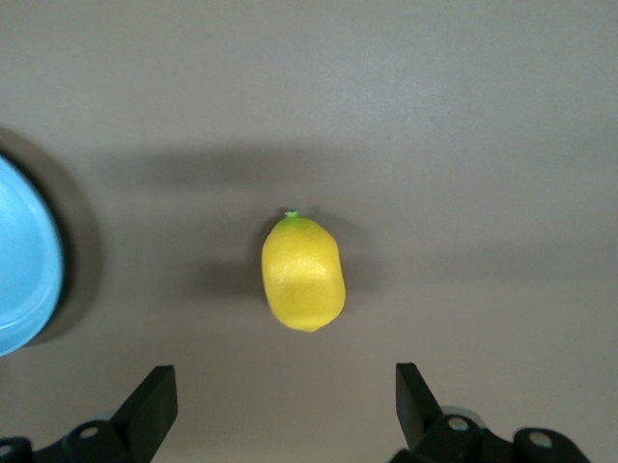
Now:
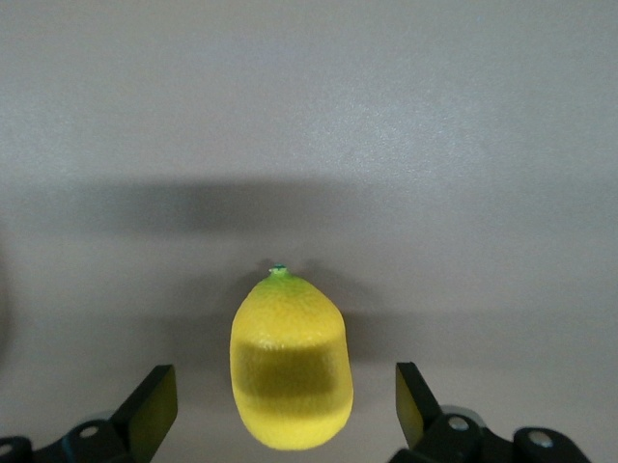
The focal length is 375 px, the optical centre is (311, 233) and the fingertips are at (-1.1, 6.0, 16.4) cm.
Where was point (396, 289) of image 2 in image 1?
[387, 230]
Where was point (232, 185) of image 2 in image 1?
[245, 150]
